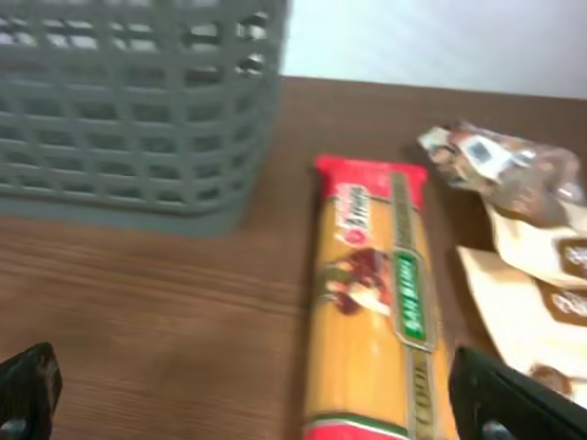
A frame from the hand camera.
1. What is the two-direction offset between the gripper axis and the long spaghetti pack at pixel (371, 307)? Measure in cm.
right 7.0, down 8.0
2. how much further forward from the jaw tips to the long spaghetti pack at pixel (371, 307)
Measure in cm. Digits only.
12.8
